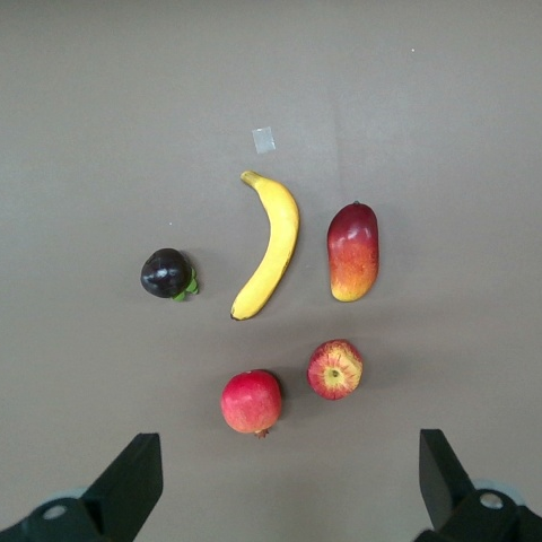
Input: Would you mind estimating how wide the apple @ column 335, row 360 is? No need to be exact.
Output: 7 cm
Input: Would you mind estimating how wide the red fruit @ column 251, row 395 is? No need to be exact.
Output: 7 cm
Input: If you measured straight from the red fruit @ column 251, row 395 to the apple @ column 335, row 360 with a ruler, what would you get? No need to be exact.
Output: 11 cm
